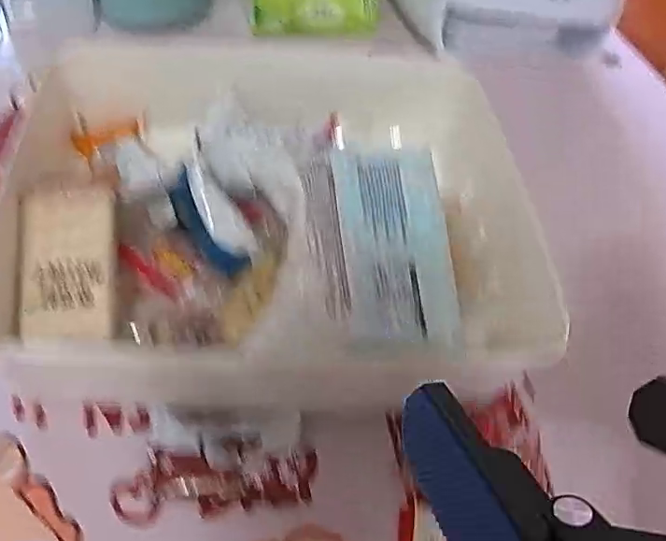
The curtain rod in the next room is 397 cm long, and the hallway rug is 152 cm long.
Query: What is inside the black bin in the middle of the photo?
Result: The bin is white, not black; it holds packets and wrappers.
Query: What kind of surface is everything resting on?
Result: A pale pink surface with red print
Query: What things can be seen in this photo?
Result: A white bin holding a tan box, a pale blue packet and various wrappers, with a green packet behind it, a red patterned packet in front and part of a blue and black gripper.
Query: the depth at the point at (67, 262) in inches?
Result: 12.0 in
Query: does the point at (402, 528) sit further than 20 in away from the lens
Answer yes or no.
Result: no
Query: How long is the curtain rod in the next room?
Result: The curtain rod in the next room is 397 cm long.
Query: I'm trying to figure out if the point at (399, 144) or the white bin at (268, 378) is closer to the camera. Which?
Result: the white bin at (268, 378)
